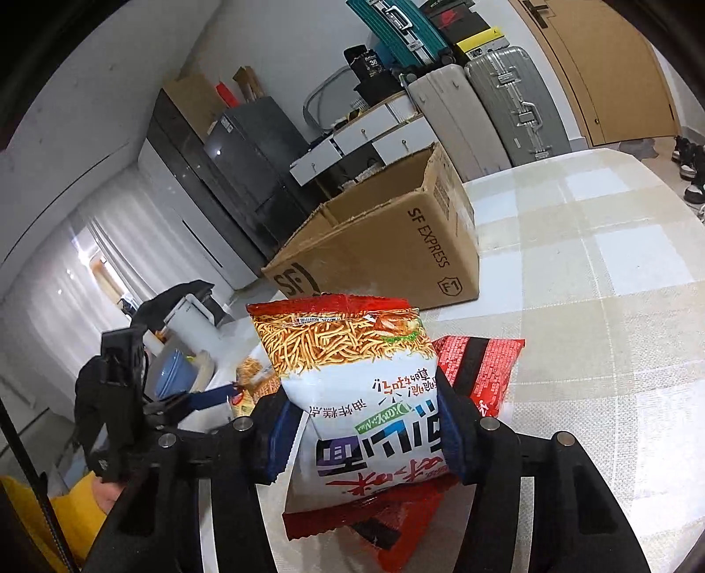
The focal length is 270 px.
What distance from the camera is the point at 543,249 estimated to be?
212 mm

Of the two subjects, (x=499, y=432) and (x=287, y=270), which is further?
(x=287, y=270)

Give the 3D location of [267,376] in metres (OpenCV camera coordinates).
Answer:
(-0.103, 0.075, 0.268)

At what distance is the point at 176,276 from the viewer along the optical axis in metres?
3.187

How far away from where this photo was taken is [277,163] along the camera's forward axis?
6.410 ft

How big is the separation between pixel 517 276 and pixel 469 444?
7.36 inches

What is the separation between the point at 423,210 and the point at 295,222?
7.647ft

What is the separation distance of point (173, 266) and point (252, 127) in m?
2.452

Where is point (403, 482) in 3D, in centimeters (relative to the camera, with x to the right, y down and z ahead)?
(1.5, 6.8, 8.8)

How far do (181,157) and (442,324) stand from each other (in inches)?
131.98

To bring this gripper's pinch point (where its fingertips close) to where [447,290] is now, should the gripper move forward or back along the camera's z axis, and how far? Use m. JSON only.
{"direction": "forward", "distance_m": 0.098}

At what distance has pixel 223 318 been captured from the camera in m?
1.936

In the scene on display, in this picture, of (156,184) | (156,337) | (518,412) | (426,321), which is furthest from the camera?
(156,184)

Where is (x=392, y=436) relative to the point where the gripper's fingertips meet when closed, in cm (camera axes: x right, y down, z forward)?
(0.9, 0.9, -4.2)

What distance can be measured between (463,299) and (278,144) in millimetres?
2366

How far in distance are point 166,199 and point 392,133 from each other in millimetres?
3353

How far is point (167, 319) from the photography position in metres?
0.949

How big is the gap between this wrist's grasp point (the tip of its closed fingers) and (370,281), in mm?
138

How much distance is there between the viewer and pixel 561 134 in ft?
3.020

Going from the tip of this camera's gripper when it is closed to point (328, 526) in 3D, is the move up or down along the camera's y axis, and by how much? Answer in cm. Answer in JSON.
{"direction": "down", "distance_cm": 5.1}

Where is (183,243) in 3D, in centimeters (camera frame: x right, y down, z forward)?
(-262.7, -91.3, 321.0)

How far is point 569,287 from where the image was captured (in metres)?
0.166

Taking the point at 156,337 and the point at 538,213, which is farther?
the point at 156,337

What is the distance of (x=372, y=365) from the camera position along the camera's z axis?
0.312 ft

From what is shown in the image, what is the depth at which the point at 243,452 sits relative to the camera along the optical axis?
0.064 metres

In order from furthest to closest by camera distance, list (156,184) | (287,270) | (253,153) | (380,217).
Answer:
(156,184), (253,153), (287,270), (380,217)
